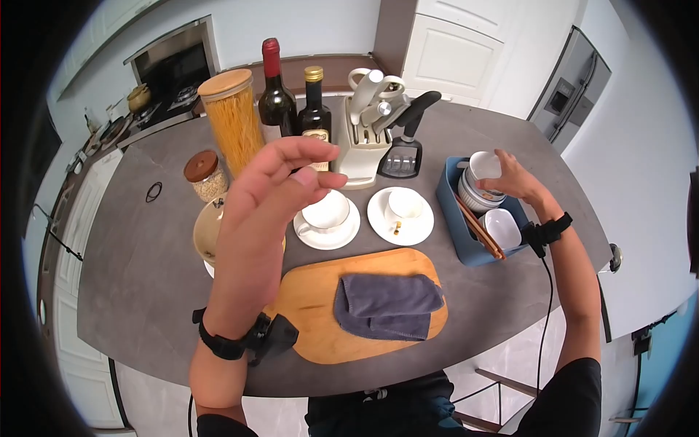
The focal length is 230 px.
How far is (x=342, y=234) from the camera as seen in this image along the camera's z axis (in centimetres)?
41.9

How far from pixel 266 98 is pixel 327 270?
0.33 m

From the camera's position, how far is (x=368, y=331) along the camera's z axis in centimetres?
33.8

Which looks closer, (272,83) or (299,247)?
(272,83)

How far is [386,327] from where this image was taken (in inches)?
13.38

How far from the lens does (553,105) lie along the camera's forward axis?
1185mm

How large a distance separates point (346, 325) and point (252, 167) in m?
0.29

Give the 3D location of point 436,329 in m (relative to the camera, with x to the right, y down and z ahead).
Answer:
(0.131, 0.196, 0.360)

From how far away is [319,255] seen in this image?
420 mm

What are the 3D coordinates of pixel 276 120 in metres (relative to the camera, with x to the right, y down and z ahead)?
(-0.160, -0.185, 0.357)

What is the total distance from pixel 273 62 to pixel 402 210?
1.191 feet

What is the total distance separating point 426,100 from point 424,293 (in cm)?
30.0

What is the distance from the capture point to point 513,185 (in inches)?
13.31

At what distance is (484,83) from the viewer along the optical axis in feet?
3.51

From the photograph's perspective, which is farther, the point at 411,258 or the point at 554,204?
the point at 411,258

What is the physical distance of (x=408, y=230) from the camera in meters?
0.43

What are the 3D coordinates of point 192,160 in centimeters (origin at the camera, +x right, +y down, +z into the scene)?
(-38.9, -13.8, 38.5)

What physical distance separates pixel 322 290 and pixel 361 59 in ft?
5.09

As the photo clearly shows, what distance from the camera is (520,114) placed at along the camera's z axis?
4.393 ft

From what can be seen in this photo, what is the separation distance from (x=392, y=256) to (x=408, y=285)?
0.07 metres
